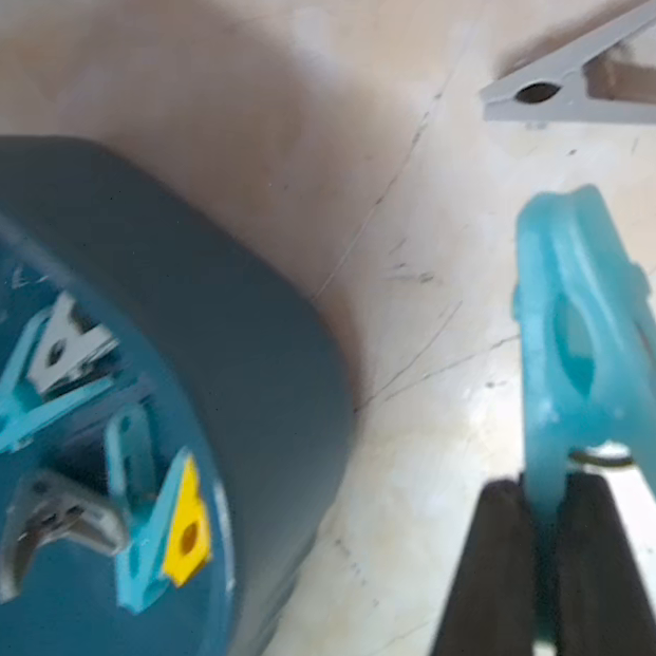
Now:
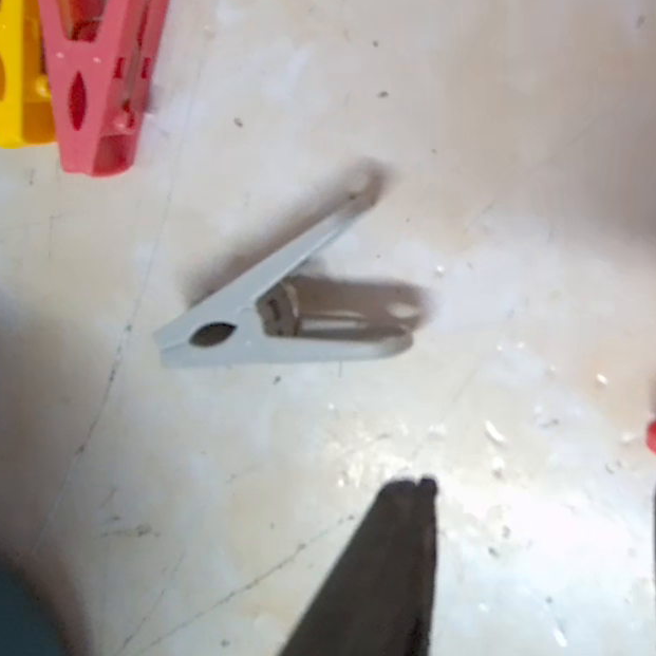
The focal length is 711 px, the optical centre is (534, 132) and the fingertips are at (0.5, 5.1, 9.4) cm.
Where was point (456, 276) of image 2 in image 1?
out of view
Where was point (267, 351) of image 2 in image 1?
[587, 112]
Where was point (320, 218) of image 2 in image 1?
[635, 7]
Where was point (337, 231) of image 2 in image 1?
out of view
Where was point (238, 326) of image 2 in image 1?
[562, 88]
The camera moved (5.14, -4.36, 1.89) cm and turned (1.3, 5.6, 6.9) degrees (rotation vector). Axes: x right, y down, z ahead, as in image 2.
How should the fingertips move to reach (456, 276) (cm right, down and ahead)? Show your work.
Match in image 1: out of view, so can't triangulate
Estimated depth ≈ 15.1 cm
Right of the camera ≈ -1.6 cm
Down from the camera ≈ 2.9 cm
Offset = (right, down, depth) − fingertips = (-1.6, 2.9, 15.1) − (0.5, 5.1, 9.4) = (-2.1, -2.2, 5.7) cm
Would the fingertips close on that exact spot? no
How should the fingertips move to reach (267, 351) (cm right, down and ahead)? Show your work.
Match in image 1: (587, 112)
Lens distortion: small
With the camera's turn undone = (587, 112) rotated by (-1.3, -5.6, -6.9) degrees = (516, 126)
Shift in x = 516 − 267 = 249 px
Pixels from centre = 516 − 534 = -18 px
Depth = (focal length × move right − pixels from centre × move ahead) / shift = (711 × 5.14 − (-18) × 1.89) / 249 = (3654.54 − (-34.02)) / 249 = 3688.56 / 249 = 14.8 cm
Right of the camera ≈ -5.6 cm
Down from the camera ≈ 4.3 cm
Offset = (right, down, depth) − fingertips = (-5.6, 4.3, 14.8) − (0.5, 5.1, 9.4) = (-6.1, -0.8, 5.4) cm
Would the fingertips close on that exact spot? no
